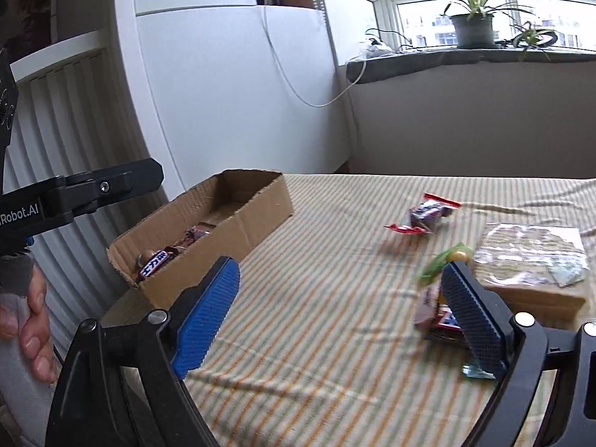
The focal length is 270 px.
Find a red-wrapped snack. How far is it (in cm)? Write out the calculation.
Pixel: (424, 217)
Endpoints: (415, 206), (435, 229)
Span in pixels = sqrt((435 - 415)^2 + (229 - 206)^2) = 30 px
Actual span: about 3.3 cm
Distance = focal length * actual span / span in pixels = 270 * 3.3 / 30 = 29.7 cm
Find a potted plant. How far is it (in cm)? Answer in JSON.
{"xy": [474, 26], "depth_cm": 62.7}
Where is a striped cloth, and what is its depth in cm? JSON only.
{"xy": [318, 381], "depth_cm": 16.1}
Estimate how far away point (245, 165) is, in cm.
53.4
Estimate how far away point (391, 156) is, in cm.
87.2
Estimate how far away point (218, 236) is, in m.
0.275
